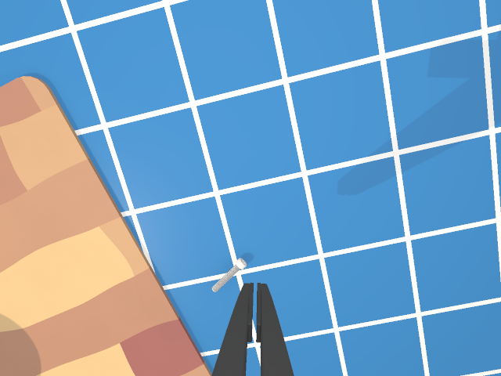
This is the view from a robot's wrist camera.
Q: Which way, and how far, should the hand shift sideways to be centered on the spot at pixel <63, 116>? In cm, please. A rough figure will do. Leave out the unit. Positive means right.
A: -11
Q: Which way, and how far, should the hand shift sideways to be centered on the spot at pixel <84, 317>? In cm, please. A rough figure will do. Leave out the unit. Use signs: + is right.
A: -11
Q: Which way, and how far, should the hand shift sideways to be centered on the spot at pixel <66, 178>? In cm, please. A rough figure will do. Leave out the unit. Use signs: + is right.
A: -11
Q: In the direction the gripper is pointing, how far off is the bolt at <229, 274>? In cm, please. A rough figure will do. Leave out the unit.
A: 5
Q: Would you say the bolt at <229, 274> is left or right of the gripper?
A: left
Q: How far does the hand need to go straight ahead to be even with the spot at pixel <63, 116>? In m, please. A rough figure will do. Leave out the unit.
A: 0.05
